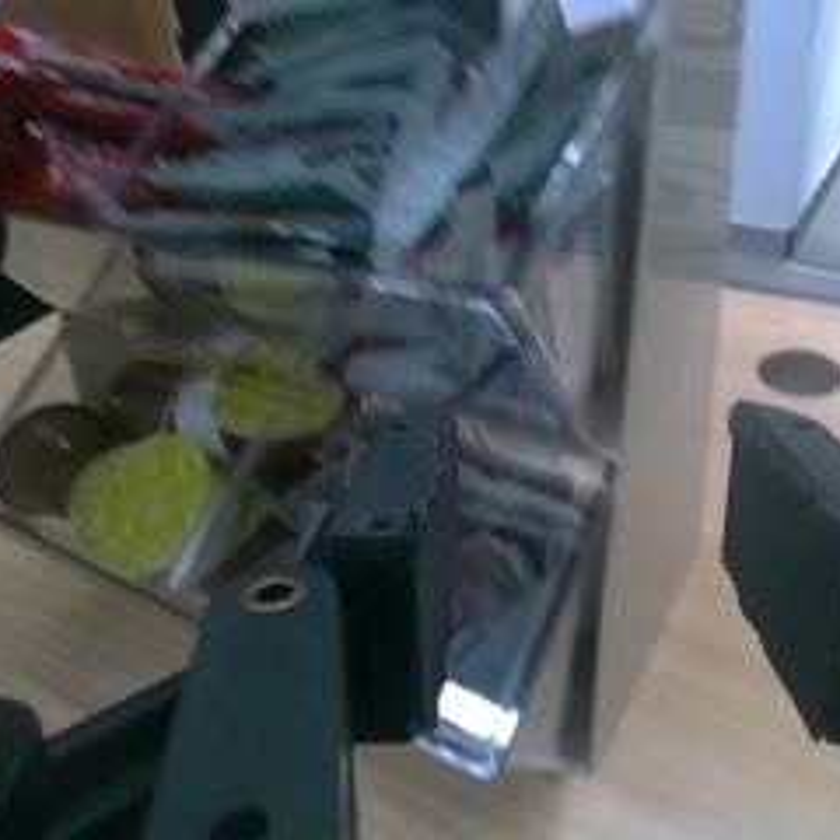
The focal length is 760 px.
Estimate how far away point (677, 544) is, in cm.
31.9
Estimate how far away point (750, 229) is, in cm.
186.4
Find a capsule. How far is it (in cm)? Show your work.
Position in the image: (145, 491)
Edges: (95, 552), (192, 442)
Size in pixels = √((192 - 95)² + (552 - 442)²) = 147 px
True size ≈ 5.2 cm
Depth = focal length × true size / size in pixels = 760 × 5.2 / 147 = 26.9 cm
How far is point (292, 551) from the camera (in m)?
0.271
